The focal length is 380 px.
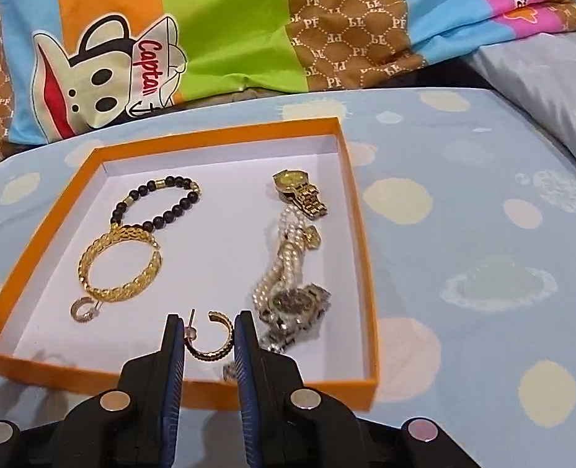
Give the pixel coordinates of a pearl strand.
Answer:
(286,255)

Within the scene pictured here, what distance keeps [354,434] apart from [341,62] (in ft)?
1.390

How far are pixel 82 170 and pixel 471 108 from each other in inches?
14.42

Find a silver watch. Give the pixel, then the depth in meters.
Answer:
(298, 306), 0.177 meters

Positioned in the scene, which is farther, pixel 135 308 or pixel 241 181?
pixel 241 181

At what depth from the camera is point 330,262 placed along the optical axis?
221mm

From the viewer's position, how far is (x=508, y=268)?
0.201 m

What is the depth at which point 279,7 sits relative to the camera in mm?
403

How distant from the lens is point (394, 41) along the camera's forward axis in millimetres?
386

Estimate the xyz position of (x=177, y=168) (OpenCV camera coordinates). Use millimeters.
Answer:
(-92, -55, 309)

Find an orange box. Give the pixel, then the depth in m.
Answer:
(35, 243), 0.218 m

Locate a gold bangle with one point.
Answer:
(121, 268)

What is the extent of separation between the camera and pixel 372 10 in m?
0.387

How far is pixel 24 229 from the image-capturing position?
279mm

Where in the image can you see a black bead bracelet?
(155, 203)

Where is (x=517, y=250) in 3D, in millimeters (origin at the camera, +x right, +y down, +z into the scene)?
(145, 10, 209)

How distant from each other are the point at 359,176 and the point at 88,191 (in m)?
0.217

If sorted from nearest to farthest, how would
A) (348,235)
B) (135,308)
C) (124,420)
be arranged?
1. (124,420)
2. (135,308)
3. (348,235)

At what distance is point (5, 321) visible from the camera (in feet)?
0.593

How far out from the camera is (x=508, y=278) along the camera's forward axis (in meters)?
0.196

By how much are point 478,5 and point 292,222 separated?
0.408m

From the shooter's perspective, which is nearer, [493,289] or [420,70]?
[493,289]

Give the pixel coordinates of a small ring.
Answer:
[84, 309]
